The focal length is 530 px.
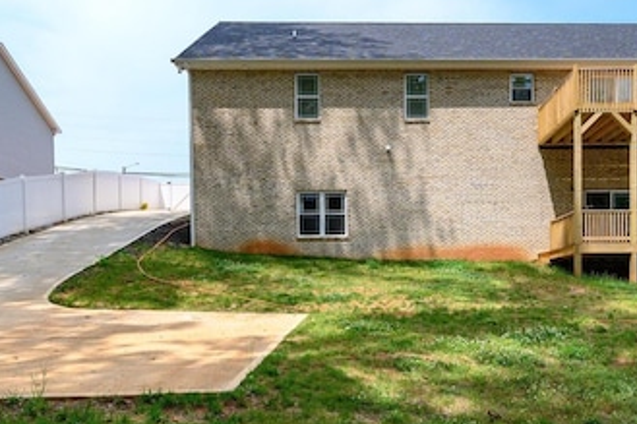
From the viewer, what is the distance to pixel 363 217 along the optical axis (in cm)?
1558

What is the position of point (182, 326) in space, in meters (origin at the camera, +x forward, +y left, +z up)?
(7.82, 1.88, -1.64)

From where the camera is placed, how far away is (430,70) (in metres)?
15.3

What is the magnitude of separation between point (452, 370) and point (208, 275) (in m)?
7.76

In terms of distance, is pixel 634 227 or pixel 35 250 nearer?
pixel 634 227

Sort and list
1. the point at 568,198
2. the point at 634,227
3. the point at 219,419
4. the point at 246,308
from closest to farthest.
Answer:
1. the point at 219,419
2. the point at 246,308
3. the point at 634,227
4. the point at 568,198

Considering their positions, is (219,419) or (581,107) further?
(581,107)

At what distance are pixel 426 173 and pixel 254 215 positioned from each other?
5.25m

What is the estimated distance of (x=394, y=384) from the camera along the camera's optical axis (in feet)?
16.7

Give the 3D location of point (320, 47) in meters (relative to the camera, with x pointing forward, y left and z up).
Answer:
(16.62, -0.17, 5.12)

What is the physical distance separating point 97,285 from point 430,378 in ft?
26.1

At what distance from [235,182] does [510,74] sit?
28.8ft

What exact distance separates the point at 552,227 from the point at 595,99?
3806 mm

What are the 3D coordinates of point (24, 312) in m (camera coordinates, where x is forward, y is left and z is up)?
(8.90, 4.53, -1.59)

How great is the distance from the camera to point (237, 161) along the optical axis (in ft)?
52.4

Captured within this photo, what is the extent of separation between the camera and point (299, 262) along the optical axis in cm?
1452

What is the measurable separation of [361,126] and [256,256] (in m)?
4.87

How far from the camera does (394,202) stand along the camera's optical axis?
15.4 metres

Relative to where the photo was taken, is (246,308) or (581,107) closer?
(246,308)

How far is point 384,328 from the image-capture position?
24.3ft

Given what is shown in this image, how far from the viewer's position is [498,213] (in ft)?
49.1

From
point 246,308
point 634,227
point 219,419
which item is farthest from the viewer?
point 634,227

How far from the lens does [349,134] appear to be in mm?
15653
